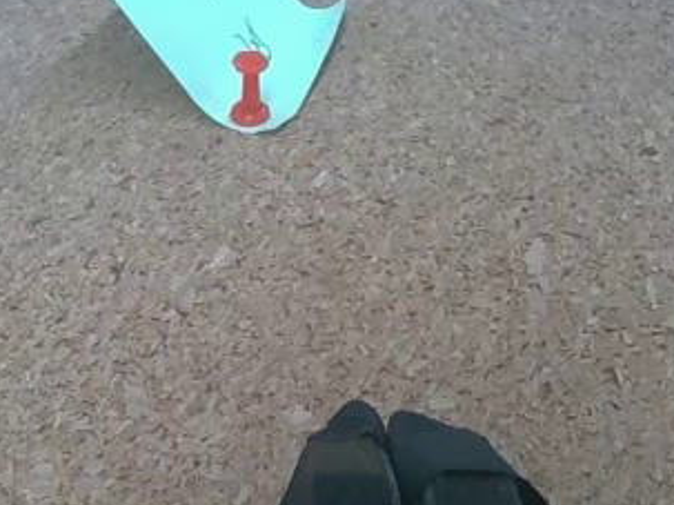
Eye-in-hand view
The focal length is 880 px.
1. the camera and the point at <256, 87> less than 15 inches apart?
Yes
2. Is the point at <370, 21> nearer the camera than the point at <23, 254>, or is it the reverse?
point at <23, 254>
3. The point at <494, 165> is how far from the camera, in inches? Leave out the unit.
6.1
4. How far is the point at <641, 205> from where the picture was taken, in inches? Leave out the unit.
5.7
